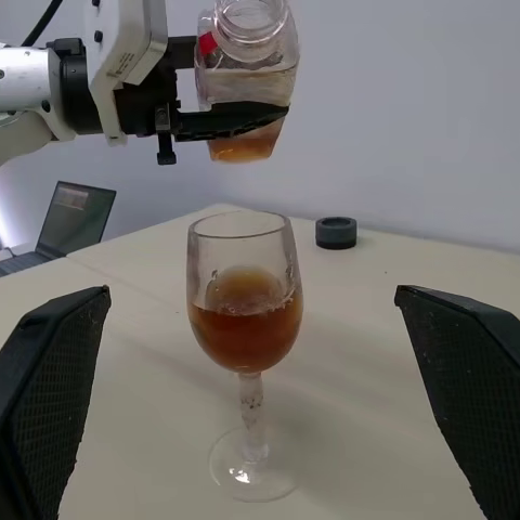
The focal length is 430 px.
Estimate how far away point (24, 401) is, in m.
0.062
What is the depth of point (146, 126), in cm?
26.5
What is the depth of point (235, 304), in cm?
22.9
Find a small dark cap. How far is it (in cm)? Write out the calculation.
Position in the image: (337, 232)
Opposite edges: (315, 233), (356, 233)
Size in the image = 356 − 315 = 41 px
Actual size ≈ 6.0 cm
Depth = focal length × actual size ÷ size in the image = 430 × 6.0 ÷ 41 = 62.9 cm
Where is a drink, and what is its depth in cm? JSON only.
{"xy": [242, 146], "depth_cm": 28.4}
